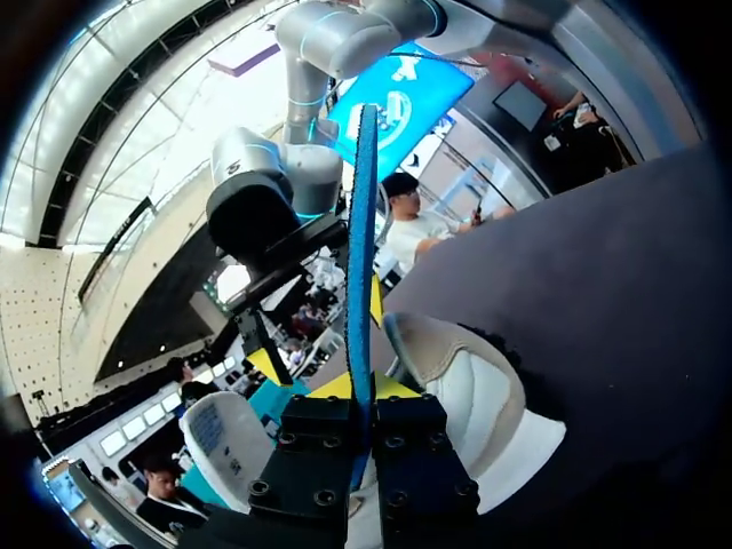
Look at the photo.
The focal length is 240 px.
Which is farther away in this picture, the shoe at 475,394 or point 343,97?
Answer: point 343,97
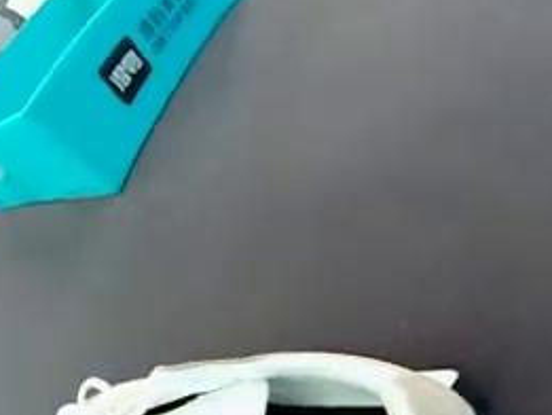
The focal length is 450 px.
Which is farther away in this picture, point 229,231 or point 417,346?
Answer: point 229,231
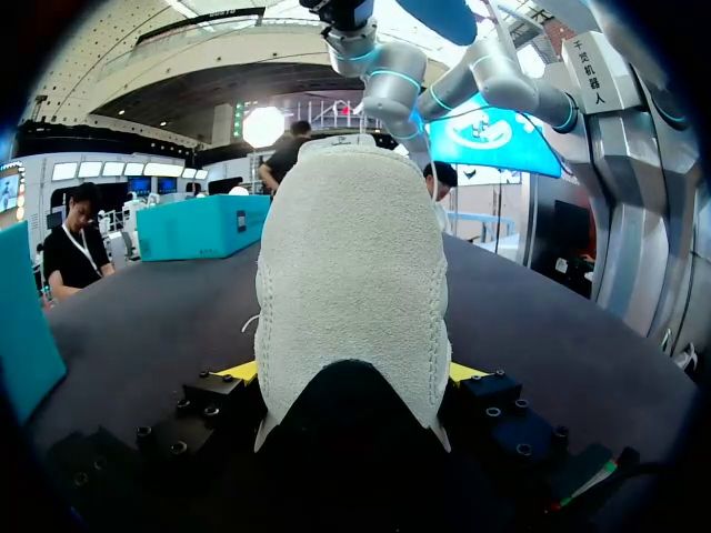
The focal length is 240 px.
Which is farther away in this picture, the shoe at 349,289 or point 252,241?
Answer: point 252,241
